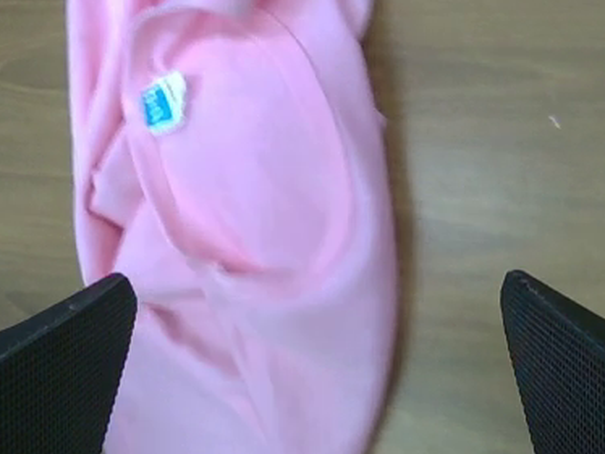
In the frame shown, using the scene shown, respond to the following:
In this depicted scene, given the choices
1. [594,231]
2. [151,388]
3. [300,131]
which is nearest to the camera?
[594,231]

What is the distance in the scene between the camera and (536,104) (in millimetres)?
266

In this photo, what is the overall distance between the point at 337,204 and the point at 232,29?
0.095 m

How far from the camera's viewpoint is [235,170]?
0.970ft

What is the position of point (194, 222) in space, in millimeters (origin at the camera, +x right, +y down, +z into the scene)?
(-51, -3, 308)

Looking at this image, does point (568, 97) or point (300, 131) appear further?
point (300, 131)

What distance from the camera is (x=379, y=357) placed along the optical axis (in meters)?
0.290

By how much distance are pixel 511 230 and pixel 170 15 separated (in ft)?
0.599

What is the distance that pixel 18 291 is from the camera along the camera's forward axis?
415 millimetres

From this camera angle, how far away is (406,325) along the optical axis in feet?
0.951

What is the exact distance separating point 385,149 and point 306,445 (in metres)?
0.146

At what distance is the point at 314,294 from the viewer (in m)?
0.289

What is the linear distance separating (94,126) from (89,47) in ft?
0.154

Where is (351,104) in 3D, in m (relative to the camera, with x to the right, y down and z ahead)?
(0.022, -0.055, 0.283)

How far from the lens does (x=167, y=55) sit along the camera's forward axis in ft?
1.008

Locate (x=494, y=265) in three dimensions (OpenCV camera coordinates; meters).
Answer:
(0.083, 0.017, 0.272)

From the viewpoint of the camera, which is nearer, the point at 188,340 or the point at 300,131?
the point at 300,131

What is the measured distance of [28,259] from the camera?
1.348 ft

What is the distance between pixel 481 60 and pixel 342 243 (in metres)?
0.103

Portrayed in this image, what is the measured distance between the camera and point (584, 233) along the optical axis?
254mm

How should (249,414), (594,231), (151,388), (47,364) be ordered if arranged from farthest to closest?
(151,388)
(249,414)
(594,231)
(47,364)

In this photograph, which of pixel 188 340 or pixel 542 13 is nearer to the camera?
pixel 542 13

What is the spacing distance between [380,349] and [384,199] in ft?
0.225
